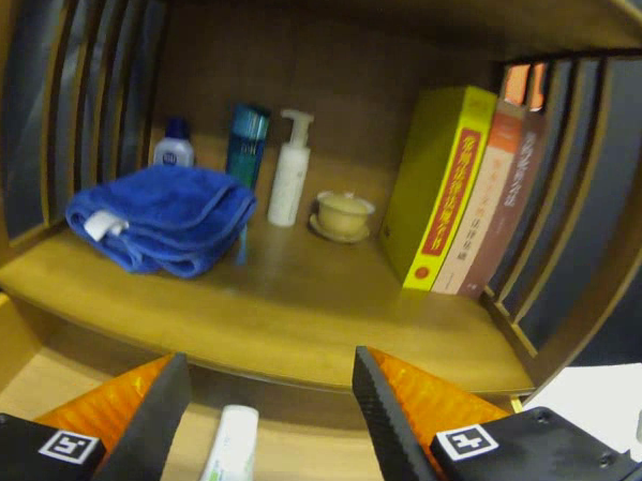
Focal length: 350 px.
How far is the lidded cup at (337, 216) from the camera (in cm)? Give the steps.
Actual size ~ 8.8 cm
Edge pixels: (312, 210), (368, 224)
Size in the image = sqrt((368 - 312)**2 + (224 - 210)**2) = 58 px
Depth = focal length * actual size / size in the image = 350 * 8.8 / 58 = 53.1 cm
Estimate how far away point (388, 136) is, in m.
0.532
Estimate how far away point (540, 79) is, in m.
0.336
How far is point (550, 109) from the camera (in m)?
0.319
